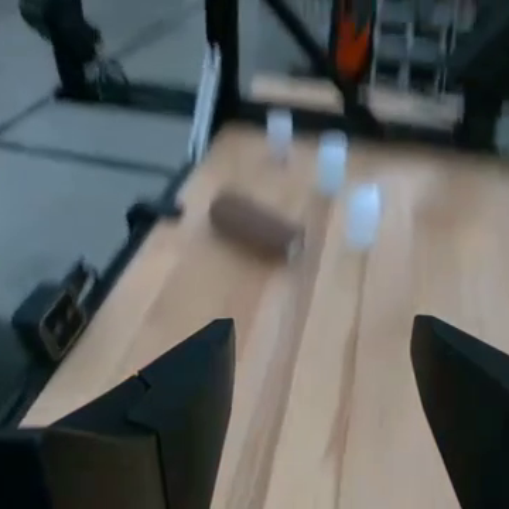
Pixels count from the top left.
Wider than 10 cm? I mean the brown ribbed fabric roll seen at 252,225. no
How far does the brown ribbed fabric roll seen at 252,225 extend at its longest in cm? approx. 10.6 cm
